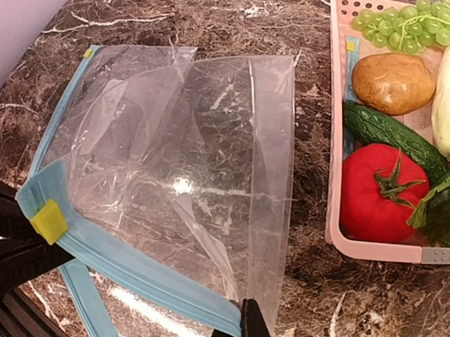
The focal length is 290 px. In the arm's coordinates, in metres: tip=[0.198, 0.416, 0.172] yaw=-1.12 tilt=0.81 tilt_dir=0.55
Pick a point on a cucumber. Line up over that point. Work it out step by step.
Cucumber: at (392, 134)
Going straight down, the gripper lands at: (262, 286)
Error right in the picture ≈ 0.121 m
Error up in the picture ≈ 0.121 m
Picture right, in the arm's axes = (cos(yaw), sin(yaw)) = (cos(-1.12), sin(-1.12)) = (0.436, -0.900)
Picture up, in the arm's axes = (-sin(yaw), cos(yaw)) = (0.900, 0.436)
Move = error right * picture right + error up * picture up = 0.121 * (0.436, -0.900) + 0.121 * (0.900, 0.436) = (0.162, -0.056) m
Goal = tip + move = (0.198, 0.416) + (0.162, -0.056) = (0.360, 0.360) m
Distance to move = sqrt(0.162^2 + (-0.056)^2) = 0.171 m
Lined up to begin with (within 0.02 m)? 0.171 >= 0.02, so no
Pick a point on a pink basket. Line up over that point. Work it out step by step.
Pink basket: at (375, 250)
Going straight down, the gripper lands at: (262, 286)
Error right in the picture ≈ 0.075 m
Error up in the picture ≈ 0.022 m
Picture right, in the arm's axes = (cos(yaw), sin(yaw)) = (cos(-1.12), sin(-1.12)) = (0.436, -0.900)
Picture up, in the arm's axes = (-sin(yaw), cos(yaw)) = (0.900, 0.436)
Move = error right * picture right + error up * picture up = 0.075 * (0.436, -0.900) + 0.022 * (0.900, 0.436) = (0.052, -0.058) m
Goal = tip + move = (0.198, 0.416) + (0.052, -0.058) = (0.250, 0.358) m
Distance to move = sqrt(0.052^2 + (-0.058)^2) = 0.078 m
Lined up to begin with (within 0.02 m)? 0.078 >= 0.02, so no
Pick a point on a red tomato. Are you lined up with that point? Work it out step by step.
Red tomato: at (375, 198)
Going straight down, the gripper lands at: (262, 286)
Error right in the picture ≈ 0.086 m
Error up in the picture ≈ 0.060 m
Picture right, in the arm's axes = (cos(yaw), sin(yaw)) = (cos(-1.12), sin(-1.12)) = (0.436, -0.900)
Picture up, in the arm's axes = (-sin(yaw), cos(yaw)) = (0.900, 0.436)
Move = error right * picture right + error up * picture up = 0.086 * (0.436, -0.900) + 0.060 * (0.900, 0.436) = (0.091, -0.051) m
Goal = tip + move = (0.198, 0.416) + (0.091, -0.051) = (0.289, 0.365) m
Distance to move = sqrt(0.091^2 + (-0.051)^2) = 0.104 m
Lined up (within 0.02 m)? 0.104 >= 0.02, so no
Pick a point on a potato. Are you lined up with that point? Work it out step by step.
Potato: at (392, 83)
Going straight down, the gripper lands at: (262, 286)
Error right in the picture ≈ 0.128 m
Error up in the picture ≈ 0.166 m
Picture right, in the arm's axes = (cos(yaw), sin(yaw)) = (cos(-1.12), sin(-1.12)) = (0.436, -0.900)
Picture up, in the arm's axes = (-sin(yaw), cos(yaw)) = (0.900, 0.436)
Move = error right * picture right + error up * picture up = 0.128 * (0.436, -0.900) + 0.166 * (0.900, 0.436) = (0.205, -0.043) m
Goal = tip + move = (0.198, 0.416) + (0.205, -0.043) = (0.403, 0.373) m
Distance to move = sqrt(0.205^2 + (-0.043)^2) = 0.209 m
Lined up (within 0.02 m)? 0.209 >= 0.02, so no
